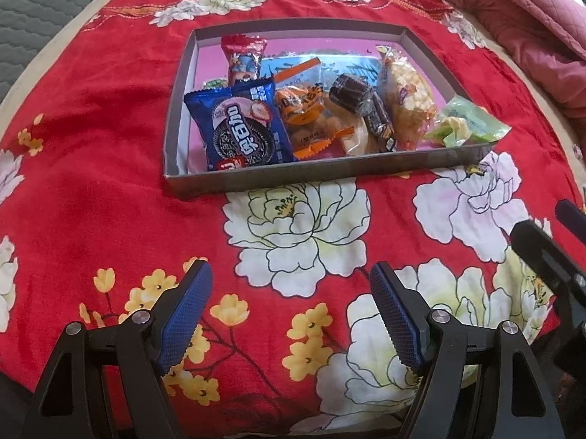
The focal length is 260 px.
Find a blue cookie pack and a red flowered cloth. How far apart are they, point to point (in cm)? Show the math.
Blue cookie pack: at (239, 123), depth ≈ 16.2 cm
Red flowered cloth: at (77, 229), depth ≈ 15.2 cm
Offset across the image ≈ 15.7 cm
Depth offset = 16.2 − 15.2 = 1.0 cm
Straight-line distance = √(offset across the image² + depth offset²) = √(15.7² + 1.0²) = 15.7 cm
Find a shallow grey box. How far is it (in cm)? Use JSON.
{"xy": [184, 184], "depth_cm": 16.5}
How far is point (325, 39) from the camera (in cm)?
29.9
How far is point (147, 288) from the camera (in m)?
0.14
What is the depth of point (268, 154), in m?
0.17
